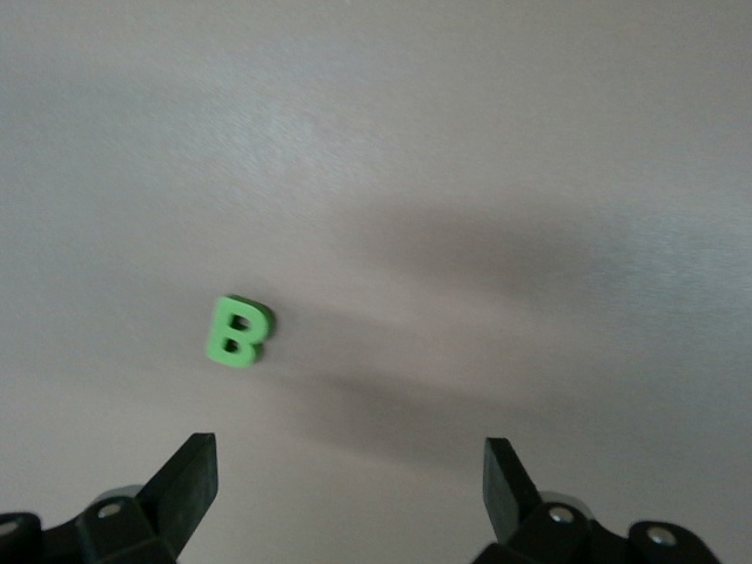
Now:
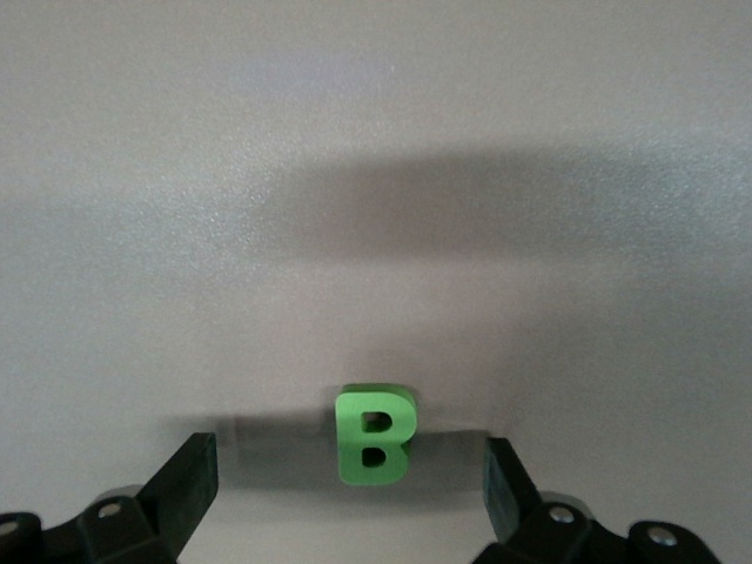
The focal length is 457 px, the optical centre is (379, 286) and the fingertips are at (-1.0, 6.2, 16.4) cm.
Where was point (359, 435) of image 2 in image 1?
[225, 327]
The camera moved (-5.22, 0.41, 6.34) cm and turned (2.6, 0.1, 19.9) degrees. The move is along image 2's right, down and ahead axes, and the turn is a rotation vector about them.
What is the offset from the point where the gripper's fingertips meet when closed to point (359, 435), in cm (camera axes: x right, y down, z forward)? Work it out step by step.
Match in image 1: (225, 327)
Lens distortion: small
With the camera's turn undone = (225, 327) rotated by (-2.6, -0.1, -19.9) degrees = (250, 398)
Shift in x = 250 - 359 = -109 px
Pixels from centre = 250 - 379 = -129 px
Depth = (focal length * move right - pixels from centre * move ahead) / shift = (457 * (-5.22) - (-129) * 6.34) / (-109) = (-2385.54 - (-817.86)) / (-109) = -1567.68 / (-109) = 14.4 cm
Right of the camera = (x - centre x) * depth / focal length = (359 - 379) * 14.4 / 457 = -0.6 cm
Down from the camera = (y - centre y) * depth / focal length = (435 - 286) * 14.4 / 457 = 4.7 cm
Offset = (right, down, depth) - fingertips = (-0.6, 4.7, 14.4) - (-1.0, 6.2, 16.4) = (0.4, -1.5, -2.0) cm
Between the fingers? maybe
